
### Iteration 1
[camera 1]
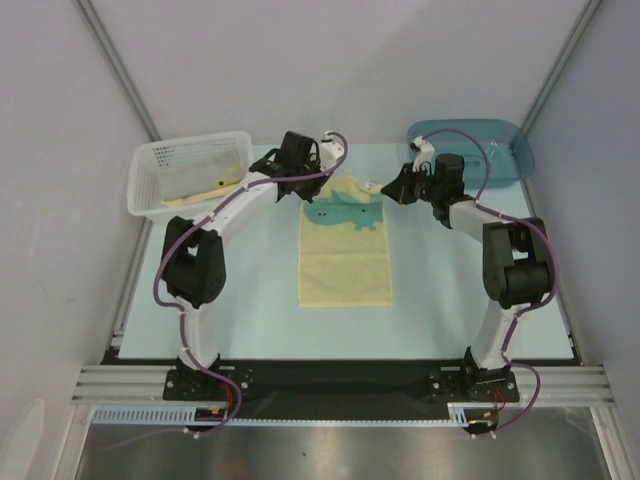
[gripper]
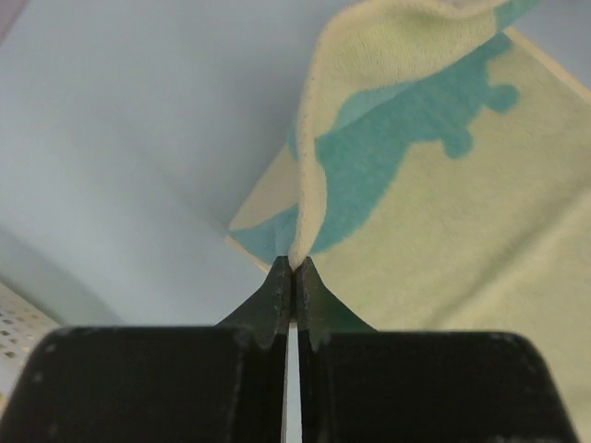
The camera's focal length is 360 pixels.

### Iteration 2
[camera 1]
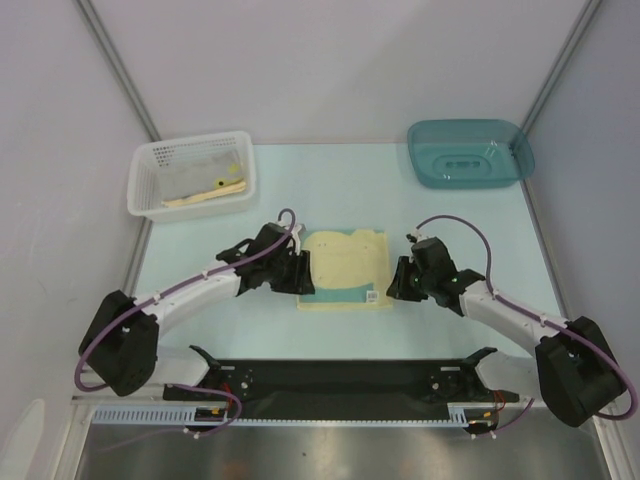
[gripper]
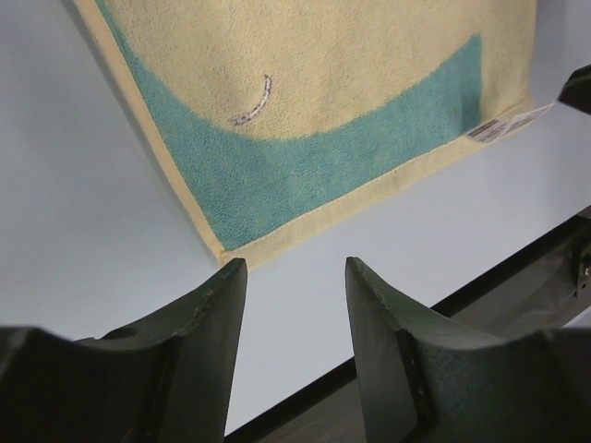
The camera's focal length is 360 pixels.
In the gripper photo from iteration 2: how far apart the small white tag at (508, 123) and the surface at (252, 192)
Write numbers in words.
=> One hundred eighty-two millimetres
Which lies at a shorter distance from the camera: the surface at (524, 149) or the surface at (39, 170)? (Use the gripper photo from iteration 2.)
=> The surface at (39, 170)
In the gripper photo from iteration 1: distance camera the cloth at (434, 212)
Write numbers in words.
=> Two hundred sixty-one millimetres
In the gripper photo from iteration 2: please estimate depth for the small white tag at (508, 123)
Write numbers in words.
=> Two hundred fifty millimetres
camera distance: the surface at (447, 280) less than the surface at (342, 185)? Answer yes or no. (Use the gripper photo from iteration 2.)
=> No
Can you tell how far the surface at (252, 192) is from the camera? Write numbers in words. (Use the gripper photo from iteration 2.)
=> One hundred eighty-nine millimetres
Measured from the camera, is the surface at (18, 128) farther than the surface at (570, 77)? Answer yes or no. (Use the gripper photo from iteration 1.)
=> Yes
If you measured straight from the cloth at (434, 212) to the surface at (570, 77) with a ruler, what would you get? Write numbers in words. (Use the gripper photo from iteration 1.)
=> One hundred twenty-five millimetres
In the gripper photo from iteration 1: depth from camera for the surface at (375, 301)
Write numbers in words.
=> Two hundred seventy-four millimetres
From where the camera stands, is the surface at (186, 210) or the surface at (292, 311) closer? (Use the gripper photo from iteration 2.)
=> The surface at (186, 210)
